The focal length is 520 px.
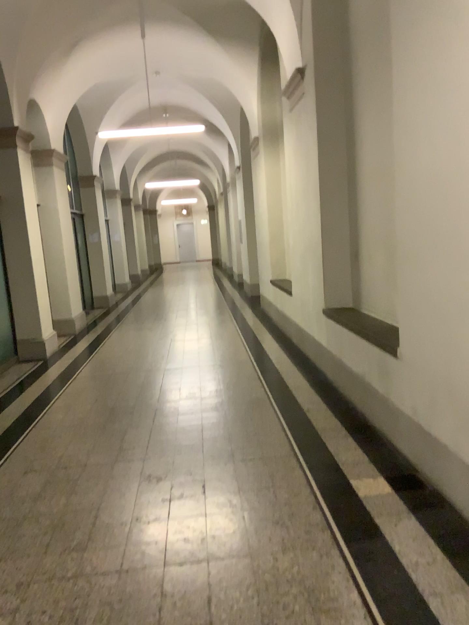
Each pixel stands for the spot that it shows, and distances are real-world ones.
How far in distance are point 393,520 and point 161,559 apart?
1146 millimetres

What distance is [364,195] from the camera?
4504mm

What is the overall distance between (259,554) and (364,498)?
732 mm

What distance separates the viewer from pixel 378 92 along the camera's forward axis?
12.7ft

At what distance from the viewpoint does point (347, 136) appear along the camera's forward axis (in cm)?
467

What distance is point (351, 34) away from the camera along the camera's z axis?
4.34m

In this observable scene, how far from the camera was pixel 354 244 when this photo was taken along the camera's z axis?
4848 mm

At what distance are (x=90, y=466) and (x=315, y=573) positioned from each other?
1.82m

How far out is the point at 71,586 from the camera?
228 centimetres

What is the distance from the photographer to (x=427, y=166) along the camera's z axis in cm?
262

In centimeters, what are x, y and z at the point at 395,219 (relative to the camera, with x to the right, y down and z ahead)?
(96, -51, 307)

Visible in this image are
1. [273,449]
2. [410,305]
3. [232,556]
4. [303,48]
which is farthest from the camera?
[303,48]

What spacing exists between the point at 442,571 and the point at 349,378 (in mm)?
2243

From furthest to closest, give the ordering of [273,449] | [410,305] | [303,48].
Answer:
1. [303,48]
2. [273,449]
3. [410,305]

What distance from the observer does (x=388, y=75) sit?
339cm

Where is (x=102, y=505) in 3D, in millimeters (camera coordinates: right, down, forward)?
(-744, 1137, 2947)

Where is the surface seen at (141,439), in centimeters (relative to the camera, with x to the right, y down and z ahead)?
(-69, 100, 388)

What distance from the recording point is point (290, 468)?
3238 mm

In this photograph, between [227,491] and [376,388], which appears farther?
[376,388]

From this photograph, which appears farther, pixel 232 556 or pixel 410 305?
pixel 410 305

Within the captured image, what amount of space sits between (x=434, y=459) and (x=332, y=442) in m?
0.89

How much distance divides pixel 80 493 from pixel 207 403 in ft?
5.55
